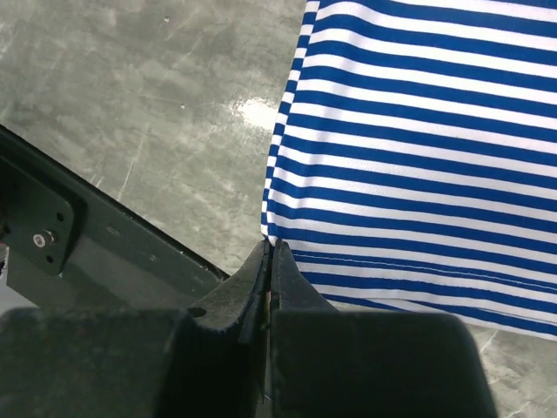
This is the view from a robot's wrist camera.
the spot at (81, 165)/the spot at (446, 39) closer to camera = The spot at (446, 39)
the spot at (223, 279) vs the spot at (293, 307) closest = The spot at (293, 307)
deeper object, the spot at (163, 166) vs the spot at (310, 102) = The spot at (163, 166)
